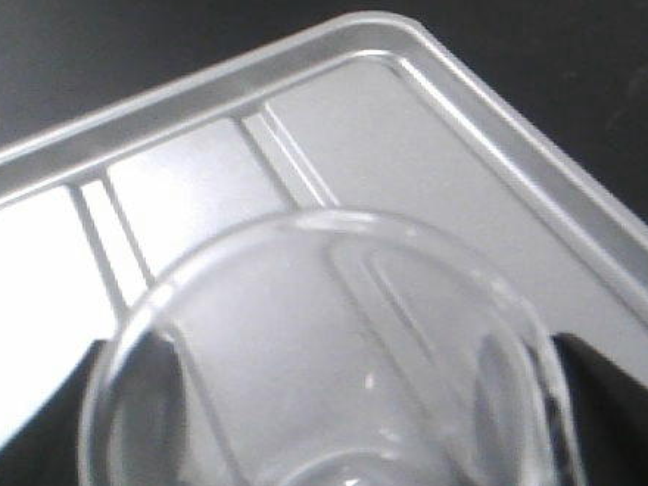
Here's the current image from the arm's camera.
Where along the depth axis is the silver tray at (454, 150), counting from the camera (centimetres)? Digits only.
18.0
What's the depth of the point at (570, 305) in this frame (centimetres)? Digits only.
14.8
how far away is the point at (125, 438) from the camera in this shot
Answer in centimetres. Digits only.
9.3
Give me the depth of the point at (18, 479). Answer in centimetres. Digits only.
8.1
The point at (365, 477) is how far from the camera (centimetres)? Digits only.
13.4
